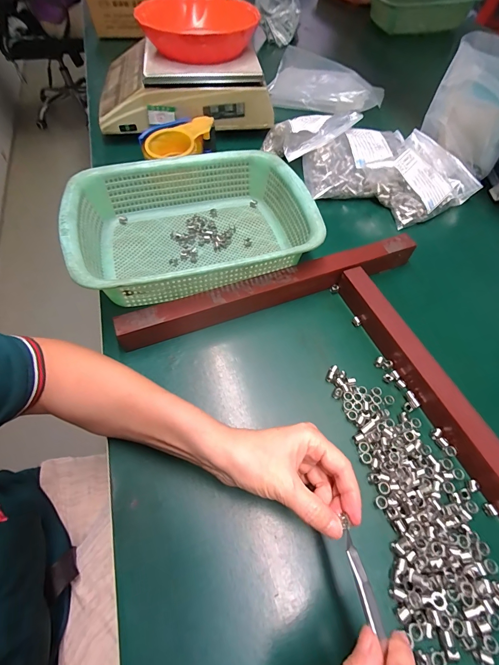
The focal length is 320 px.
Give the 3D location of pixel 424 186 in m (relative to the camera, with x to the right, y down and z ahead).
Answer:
(0.272, -0.228, 0.483)

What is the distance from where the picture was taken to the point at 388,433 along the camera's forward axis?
31.6cm

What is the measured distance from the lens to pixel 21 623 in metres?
0.22

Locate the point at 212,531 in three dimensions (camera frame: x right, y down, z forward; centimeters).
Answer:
(-3.2, 17.3, 28.3)

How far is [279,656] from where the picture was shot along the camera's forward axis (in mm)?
244

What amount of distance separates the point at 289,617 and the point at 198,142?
642 millimetres

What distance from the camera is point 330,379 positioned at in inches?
14.00

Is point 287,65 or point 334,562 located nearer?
point 334,562

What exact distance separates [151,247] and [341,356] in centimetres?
29.9

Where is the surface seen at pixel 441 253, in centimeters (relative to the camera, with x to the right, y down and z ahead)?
(30.2, -12.4, 49.2)

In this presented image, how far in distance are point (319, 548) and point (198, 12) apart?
878mm

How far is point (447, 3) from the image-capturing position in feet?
2.71

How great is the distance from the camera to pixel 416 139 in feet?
1.75

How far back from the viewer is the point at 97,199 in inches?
17.26

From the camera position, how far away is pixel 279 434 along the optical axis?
0.828 feet

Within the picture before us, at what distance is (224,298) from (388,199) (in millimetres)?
344

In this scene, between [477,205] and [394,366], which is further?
[477,205]

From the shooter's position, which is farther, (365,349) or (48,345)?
(365,349)

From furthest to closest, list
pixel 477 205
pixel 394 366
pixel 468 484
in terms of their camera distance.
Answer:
1. pixel 477 205
2. pixel 394 366
3. pixel 468 484

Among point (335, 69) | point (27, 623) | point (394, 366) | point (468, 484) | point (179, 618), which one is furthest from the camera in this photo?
point (335, 69)

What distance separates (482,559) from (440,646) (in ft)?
0.24

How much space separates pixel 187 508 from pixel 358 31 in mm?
1419

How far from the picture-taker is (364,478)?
309mm
